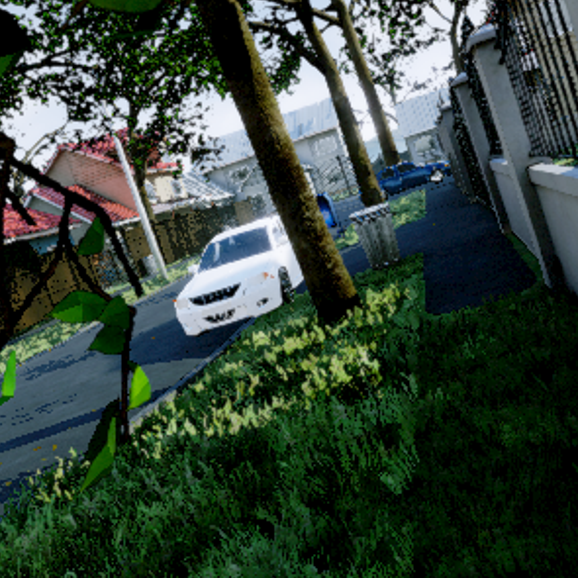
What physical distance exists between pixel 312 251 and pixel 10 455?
3.94 metres

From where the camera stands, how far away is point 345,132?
727 inches

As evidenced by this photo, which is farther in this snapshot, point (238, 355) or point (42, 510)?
point (238, 355)

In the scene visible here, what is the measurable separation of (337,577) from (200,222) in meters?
39.2

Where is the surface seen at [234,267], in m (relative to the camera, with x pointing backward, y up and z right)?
(-10.19, 0.40, -0.84)

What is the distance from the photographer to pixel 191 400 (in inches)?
249

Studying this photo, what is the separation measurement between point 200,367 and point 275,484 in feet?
14.3

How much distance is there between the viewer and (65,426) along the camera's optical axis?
7.84 metres

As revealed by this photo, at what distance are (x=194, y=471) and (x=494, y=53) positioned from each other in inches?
169

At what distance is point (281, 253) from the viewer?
1059 cm

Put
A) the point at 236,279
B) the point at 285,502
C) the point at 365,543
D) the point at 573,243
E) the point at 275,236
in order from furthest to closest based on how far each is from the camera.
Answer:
the point at 275,236 → the point at 236,279 → the point at 573,243 → the point at 285,502 → the point at 365,543

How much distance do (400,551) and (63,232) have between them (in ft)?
7.30

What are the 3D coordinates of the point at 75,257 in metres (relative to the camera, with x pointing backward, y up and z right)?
(-1.33, 0.07, -0.43)

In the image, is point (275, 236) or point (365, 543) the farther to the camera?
point (275, 236)

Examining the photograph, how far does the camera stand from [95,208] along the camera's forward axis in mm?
1313

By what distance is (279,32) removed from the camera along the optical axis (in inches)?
728

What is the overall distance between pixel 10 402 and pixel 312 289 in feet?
19.5

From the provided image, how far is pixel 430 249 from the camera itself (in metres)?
10.2

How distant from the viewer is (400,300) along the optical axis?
765 centimetres

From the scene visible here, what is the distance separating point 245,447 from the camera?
434 cm

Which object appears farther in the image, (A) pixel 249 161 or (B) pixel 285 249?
(A) pixel 249 161

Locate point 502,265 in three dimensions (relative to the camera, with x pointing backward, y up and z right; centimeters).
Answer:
(-745, 31, 262)

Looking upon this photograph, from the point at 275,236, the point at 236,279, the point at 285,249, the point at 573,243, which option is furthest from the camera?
the point at 275,236
